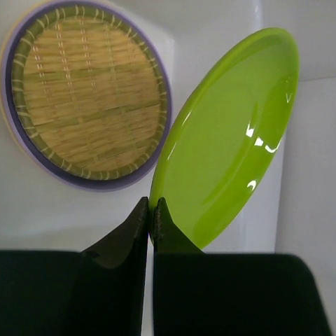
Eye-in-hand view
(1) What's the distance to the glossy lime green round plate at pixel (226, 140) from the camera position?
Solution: 7.9 inches
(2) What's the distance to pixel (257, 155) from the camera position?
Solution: 8.9 inches
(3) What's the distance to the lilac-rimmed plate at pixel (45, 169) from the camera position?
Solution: 9.8 inches
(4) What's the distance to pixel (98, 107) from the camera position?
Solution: 11.7 inches
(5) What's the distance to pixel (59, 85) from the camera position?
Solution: 10.4 inches
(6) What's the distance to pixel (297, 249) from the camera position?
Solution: 28.7 inches
